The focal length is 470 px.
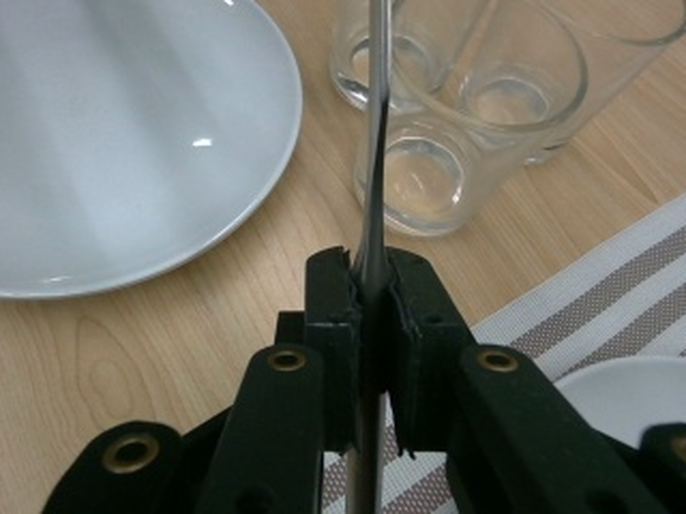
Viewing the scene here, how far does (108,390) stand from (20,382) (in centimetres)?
3.3

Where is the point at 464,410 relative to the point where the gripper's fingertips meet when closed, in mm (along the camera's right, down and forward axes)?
(13, 15, -46)

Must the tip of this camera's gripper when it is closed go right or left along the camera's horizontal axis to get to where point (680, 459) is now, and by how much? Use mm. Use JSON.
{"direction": "right", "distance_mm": 35}

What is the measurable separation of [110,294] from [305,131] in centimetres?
12.3

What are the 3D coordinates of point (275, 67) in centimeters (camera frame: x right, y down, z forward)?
(-3.4, -9.4, 22.9)

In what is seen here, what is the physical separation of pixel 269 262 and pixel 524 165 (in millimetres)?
147

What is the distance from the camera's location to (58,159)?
20.6cm

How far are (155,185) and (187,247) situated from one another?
47 millimetres

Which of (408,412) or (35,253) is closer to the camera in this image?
(408,412)

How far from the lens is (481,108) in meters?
0.23

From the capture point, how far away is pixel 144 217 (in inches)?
7.73

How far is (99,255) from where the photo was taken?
0.18 meters

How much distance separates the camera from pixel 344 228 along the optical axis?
0.723 feet

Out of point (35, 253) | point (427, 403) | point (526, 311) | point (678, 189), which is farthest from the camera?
point (678, 189)

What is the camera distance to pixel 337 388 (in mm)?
75

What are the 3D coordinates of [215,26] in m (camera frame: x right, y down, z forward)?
(-0.068, -0.123, 0.244)

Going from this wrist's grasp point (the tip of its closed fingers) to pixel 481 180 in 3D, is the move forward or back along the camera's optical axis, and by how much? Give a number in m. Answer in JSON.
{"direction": "forward", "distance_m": 0.076}

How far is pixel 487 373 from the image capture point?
0.216 feet

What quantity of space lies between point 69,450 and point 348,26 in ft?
0.76

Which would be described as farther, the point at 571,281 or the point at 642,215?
the point at 642,215

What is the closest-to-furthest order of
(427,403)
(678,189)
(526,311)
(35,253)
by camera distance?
1. (427,403)
2. (35,253)
3. (526,311)
4. (678,189)

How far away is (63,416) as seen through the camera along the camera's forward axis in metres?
0.17

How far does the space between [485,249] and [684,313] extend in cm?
10.0

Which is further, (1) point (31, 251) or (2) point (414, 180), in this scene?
(2) point (414, 180)

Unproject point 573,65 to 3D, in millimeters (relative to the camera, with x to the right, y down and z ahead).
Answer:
(86, -71, 176)

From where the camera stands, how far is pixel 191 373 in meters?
0.18

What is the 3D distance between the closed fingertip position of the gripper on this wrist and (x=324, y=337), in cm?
4.0
